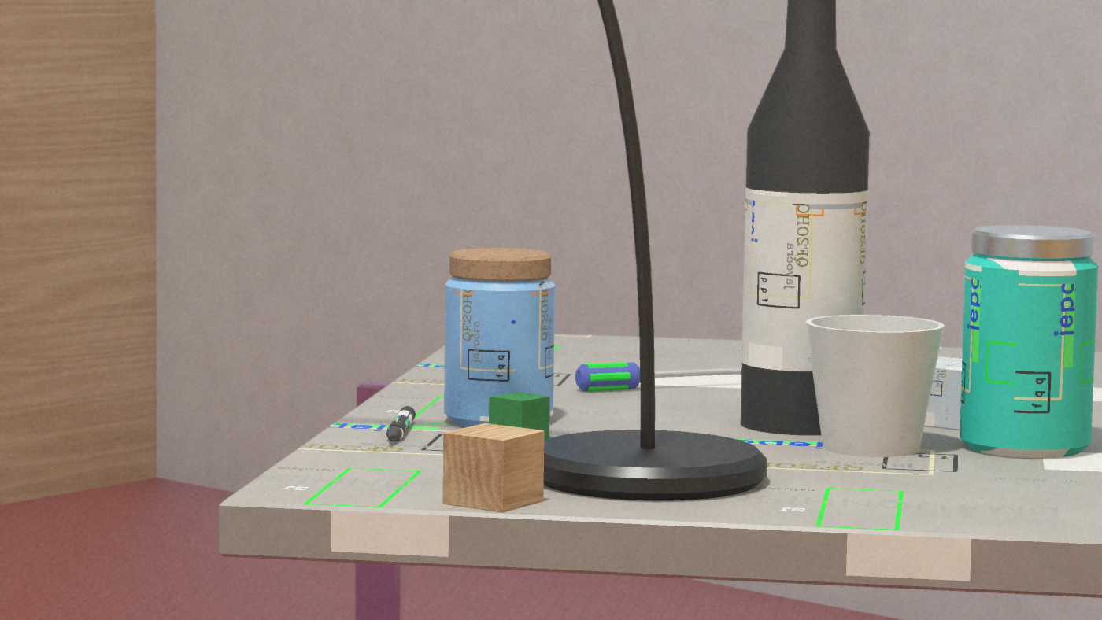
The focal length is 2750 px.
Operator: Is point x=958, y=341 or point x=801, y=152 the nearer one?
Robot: point x=801, y=152
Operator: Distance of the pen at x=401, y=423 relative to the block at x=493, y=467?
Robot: 0.23 m
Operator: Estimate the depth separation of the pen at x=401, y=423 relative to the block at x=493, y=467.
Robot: 0.22 m
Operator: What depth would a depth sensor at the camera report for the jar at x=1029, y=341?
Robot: 1.61 m
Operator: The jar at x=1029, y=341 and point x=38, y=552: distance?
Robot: 3.33 m
